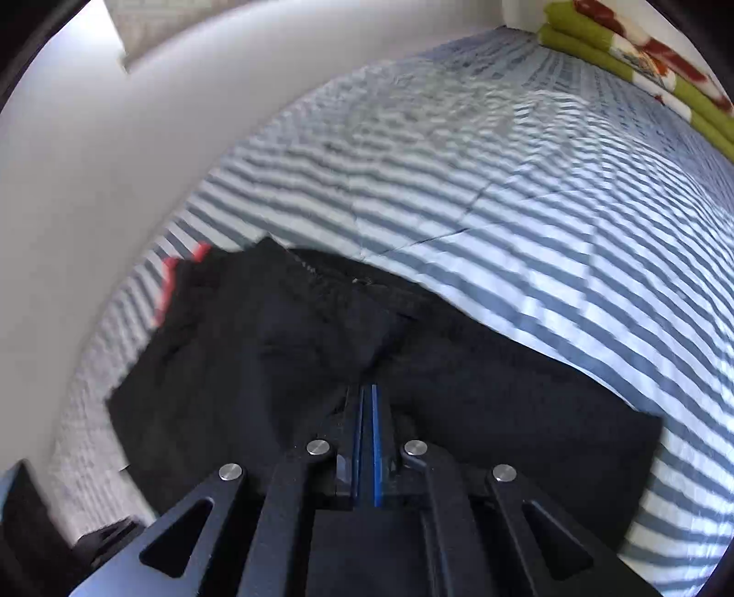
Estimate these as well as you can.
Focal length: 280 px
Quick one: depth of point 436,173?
~21.9 centimeters
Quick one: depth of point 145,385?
~17.1 centimeters
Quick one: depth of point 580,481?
~9.2 centimeters
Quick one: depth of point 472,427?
~12.0 centimeters
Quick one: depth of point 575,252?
~16.6 centimeters
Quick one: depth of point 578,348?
~14.0 centimeters
